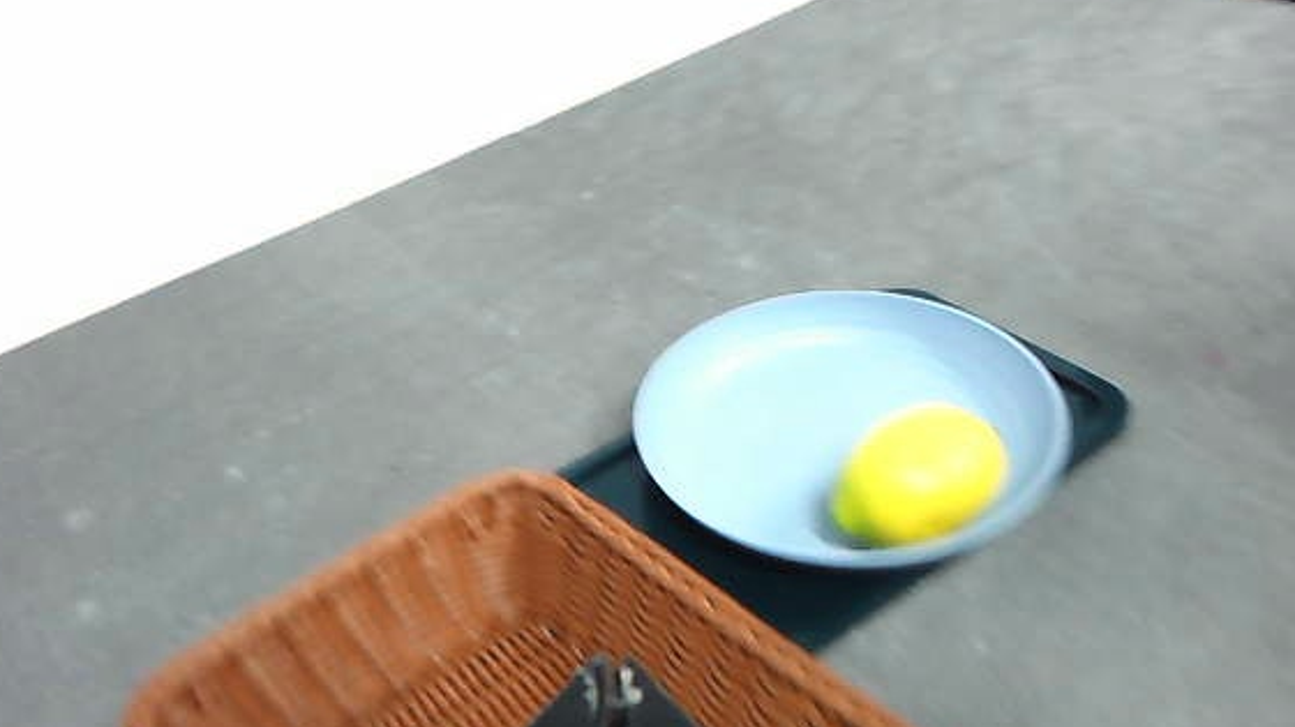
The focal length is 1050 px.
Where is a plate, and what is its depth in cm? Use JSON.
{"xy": [755, 407], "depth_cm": 55.5}
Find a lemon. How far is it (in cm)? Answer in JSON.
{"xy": [929, 469], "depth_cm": 44.0}
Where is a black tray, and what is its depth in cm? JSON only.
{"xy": [811, 603], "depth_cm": 45.8}
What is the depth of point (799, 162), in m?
0.764
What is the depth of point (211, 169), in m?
0.709
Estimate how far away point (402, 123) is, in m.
0.785
